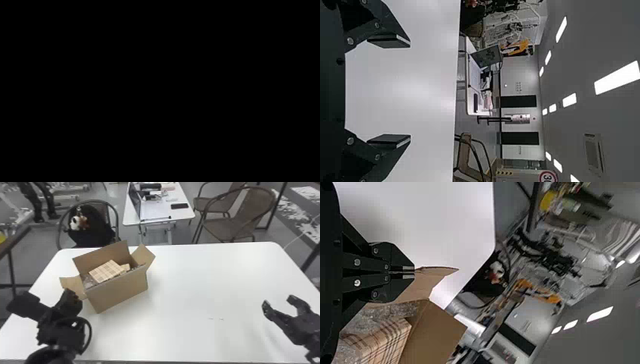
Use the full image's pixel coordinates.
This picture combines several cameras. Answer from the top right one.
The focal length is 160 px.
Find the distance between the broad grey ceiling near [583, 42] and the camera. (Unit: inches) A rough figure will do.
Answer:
152 in
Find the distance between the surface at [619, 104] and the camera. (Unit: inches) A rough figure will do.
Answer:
105 in
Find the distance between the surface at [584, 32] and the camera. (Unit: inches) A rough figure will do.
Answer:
150 in
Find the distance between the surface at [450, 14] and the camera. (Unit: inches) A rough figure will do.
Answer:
25 in
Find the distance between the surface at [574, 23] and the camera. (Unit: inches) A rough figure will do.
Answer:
173 in
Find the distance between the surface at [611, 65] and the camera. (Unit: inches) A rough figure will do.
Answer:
111 in
